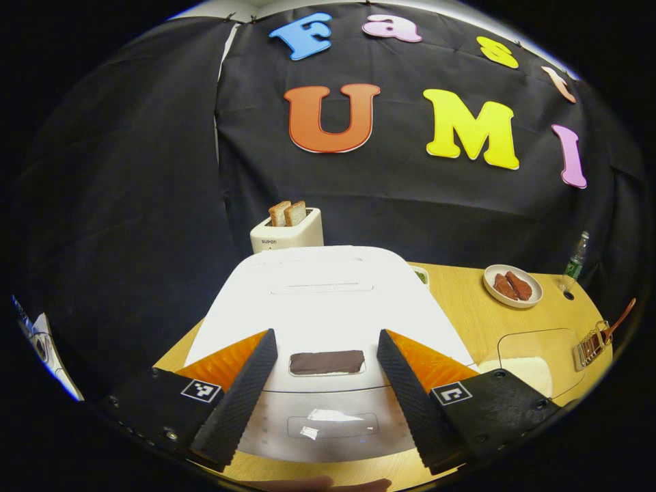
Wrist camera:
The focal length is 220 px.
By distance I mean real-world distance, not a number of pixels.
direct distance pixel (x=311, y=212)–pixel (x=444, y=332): 46.6 centimeters
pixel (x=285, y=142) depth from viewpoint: 63.3 centimeters
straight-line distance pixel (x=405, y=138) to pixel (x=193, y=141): 69.5 centimeters
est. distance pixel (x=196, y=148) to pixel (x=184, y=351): 68.8 centimeters
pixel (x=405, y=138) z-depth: 56.1 centimeters
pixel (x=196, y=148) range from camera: 57.9 centimeters
